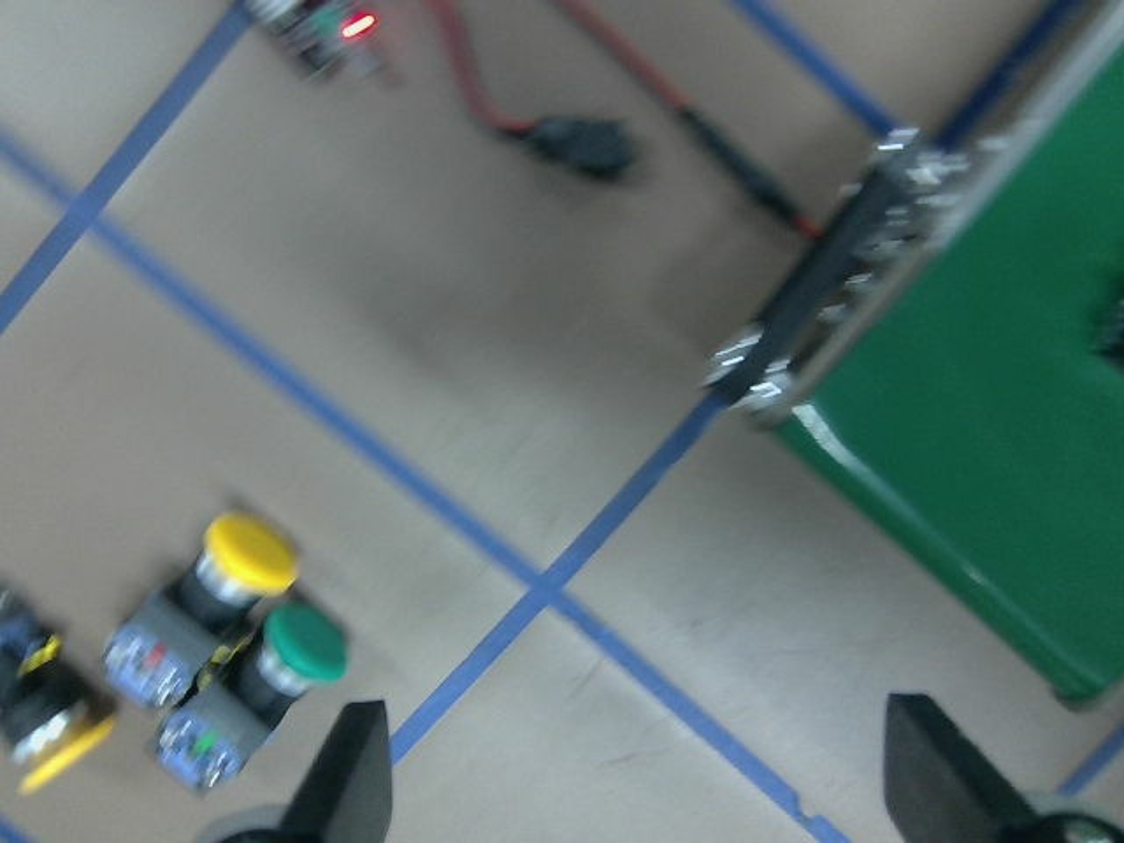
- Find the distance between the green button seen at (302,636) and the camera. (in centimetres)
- about 32.6 cm
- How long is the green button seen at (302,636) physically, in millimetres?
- about 37 mm
